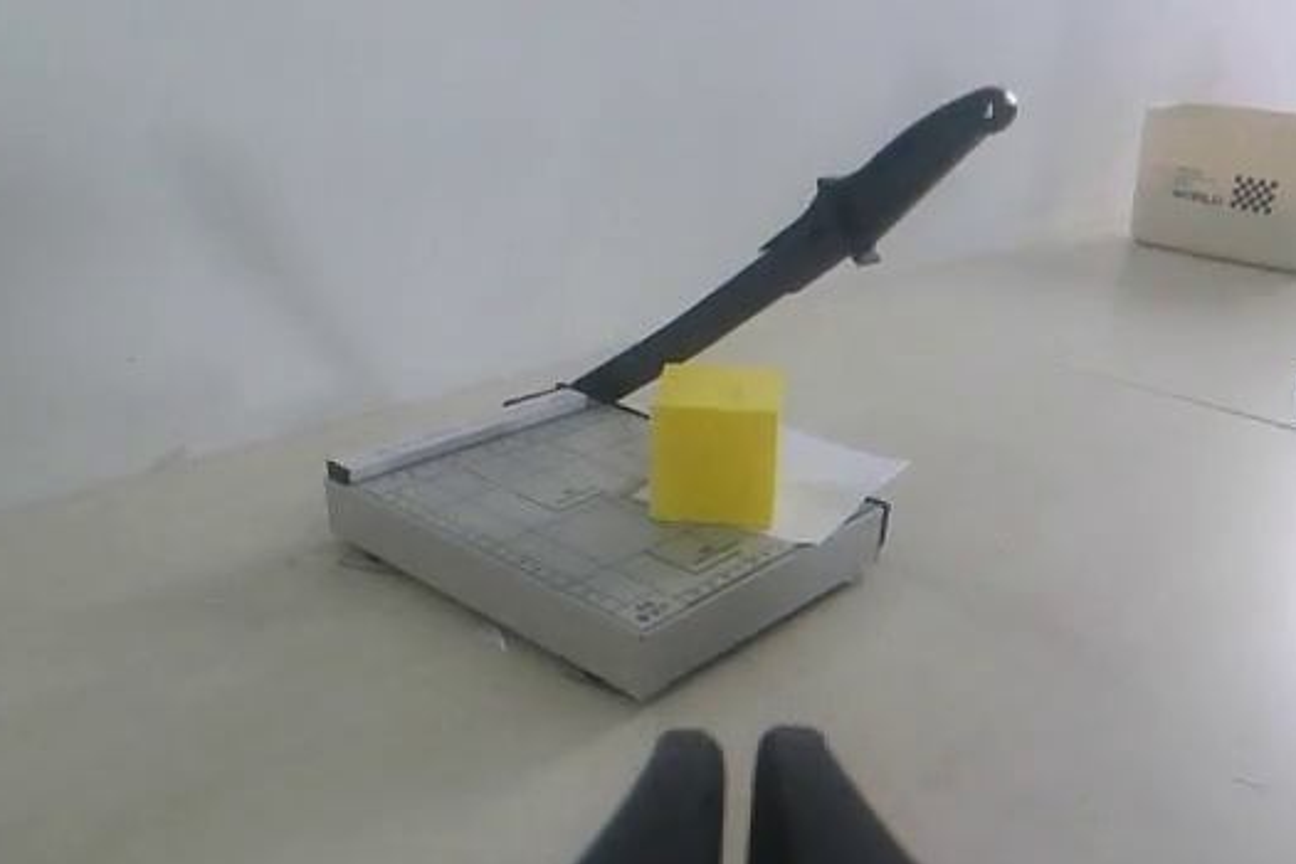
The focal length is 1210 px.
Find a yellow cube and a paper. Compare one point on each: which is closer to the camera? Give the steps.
Yellow cube: at (717, 413), depth ≈ 55.5 cm
Paper: at (825, 480), depth ≈ 62.3 cm
Depths: 55.5 < 62.3
Closer: yellow cube
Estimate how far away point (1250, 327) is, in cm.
103.1
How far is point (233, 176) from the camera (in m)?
0.68
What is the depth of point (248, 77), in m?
0.67
